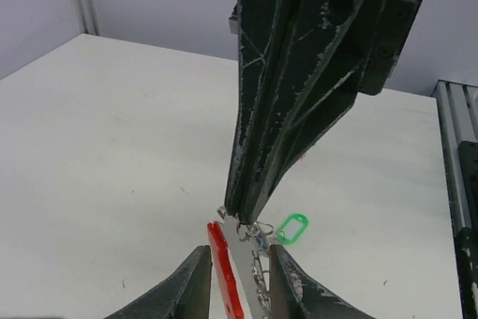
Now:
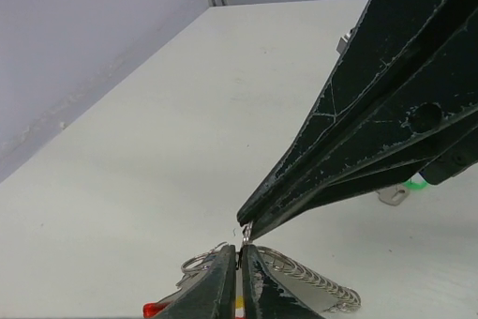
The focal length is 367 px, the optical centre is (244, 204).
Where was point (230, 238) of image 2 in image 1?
[117, 290]
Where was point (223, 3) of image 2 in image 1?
[96, 32]
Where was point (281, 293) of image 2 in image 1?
on the gripper
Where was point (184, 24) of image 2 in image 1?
[51, 45]
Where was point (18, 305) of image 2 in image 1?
out of view
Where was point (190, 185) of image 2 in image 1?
[68, 230]
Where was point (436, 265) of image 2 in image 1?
hidden
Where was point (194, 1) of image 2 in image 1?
[65, 23]
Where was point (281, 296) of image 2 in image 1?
on the gripper
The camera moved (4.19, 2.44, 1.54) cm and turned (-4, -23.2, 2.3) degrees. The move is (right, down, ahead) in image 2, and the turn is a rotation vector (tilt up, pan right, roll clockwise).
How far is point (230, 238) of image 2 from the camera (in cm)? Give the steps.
Same point in image 1: (117, 290)
Lens distortion: small
With the camera's turn undone = (117, 290) rotated by (4, 23.2, -2.3) degrees = (274, 261)
Parallax in x = 274 - 230 = 44 px
Pixels from centre = 274 - 244 = 30 px
Depth = (focal length * move right - pixels from centre * move ahead) / parallax = (367 * 4.19 - 30 * 1.54) / 44 = (1537.73 - 46.2) / 44 = 1491.53 / 44 = 33.9 cm
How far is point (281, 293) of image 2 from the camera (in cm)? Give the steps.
Same point in image 1: it moves with the camera, so can't triangulate
Depth by eye ≈ 9.3 cm
